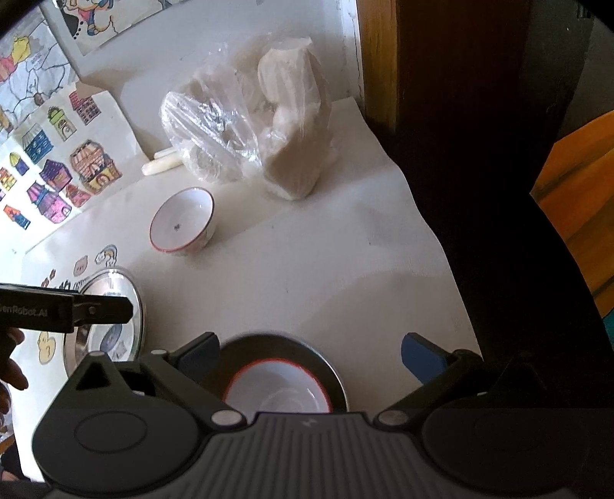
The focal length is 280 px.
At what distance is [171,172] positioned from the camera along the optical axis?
1.312ft

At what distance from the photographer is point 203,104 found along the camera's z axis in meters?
0.252

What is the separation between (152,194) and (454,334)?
454mm

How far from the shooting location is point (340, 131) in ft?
1.217

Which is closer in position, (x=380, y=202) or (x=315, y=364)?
(x=315, y=364)

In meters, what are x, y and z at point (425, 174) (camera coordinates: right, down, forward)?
(0.180, -0.138, 0.385)

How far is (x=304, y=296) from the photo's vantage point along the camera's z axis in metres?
0.272

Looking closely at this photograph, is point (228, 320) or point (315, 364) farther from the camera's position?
point (228, 320)

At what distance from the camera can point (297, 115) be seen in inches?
10.48

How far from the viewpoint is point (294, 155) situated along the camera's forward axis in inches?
10.93

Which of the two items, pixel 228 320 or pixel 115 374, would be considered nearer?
pixel 115 374

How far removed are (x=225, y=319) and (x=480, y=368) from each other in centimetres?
24.6

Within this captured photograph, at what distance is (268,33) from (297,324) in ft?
1.264

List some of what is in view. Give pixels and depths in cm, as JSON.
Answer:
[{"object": "dark steel plate", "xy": [269, 343], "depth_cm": 20.6}, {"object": "wooden post", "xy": [377, 62], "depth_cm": 27.2}]

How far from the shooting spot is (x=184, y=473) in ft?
0.114

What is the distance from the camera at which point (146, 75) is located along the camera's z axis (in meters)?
0.279

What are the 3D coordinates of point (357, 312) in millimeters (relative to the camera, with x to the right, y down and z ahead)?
(46, 45, 255)

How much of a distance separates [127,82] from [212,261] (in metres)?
0.301
